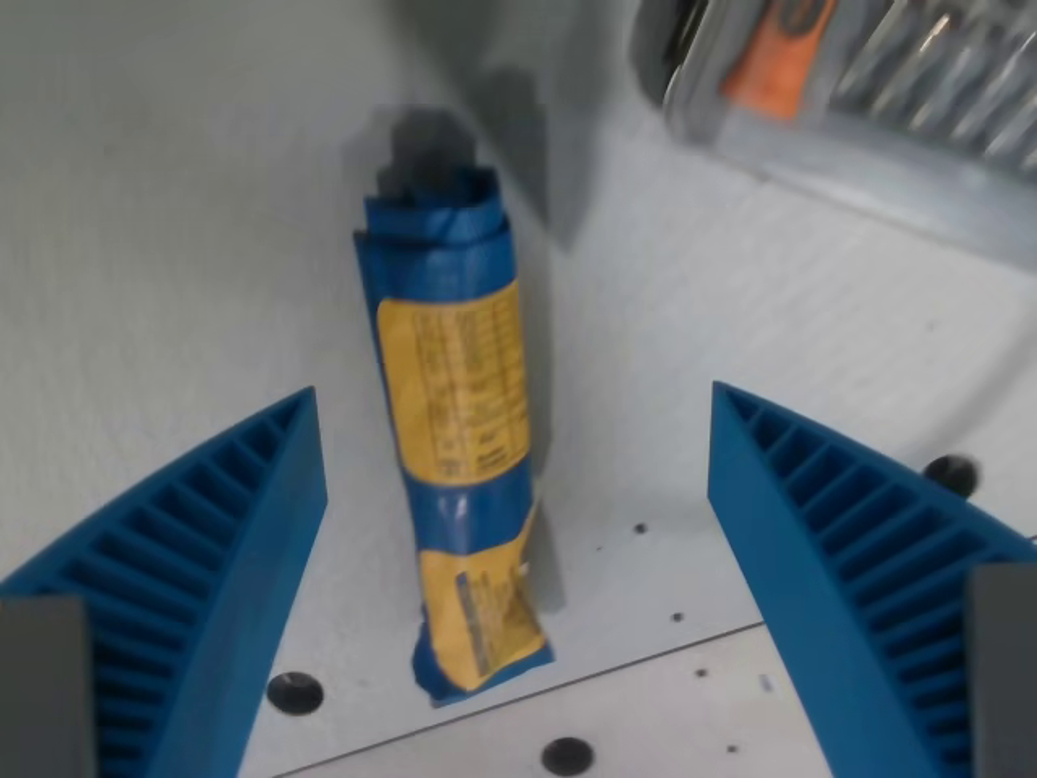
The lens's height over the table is 9.5 inches.
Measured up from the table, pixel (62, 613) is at 6.6 inches.
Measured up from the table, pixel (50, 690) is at 6.8 inches.
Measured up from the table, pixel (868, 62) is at 0.7 inches.
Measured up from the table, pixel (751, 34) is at 0.8 inches.
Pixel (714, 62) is 0.7 inches above the table.
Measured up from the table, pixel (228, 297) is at 0.0 inches.
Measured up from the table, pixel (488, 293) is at 1.3 inches.
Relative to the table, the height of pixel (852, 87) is 0.7 inches.
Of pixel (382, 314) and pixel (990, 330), pixel (990, 330) is lower.
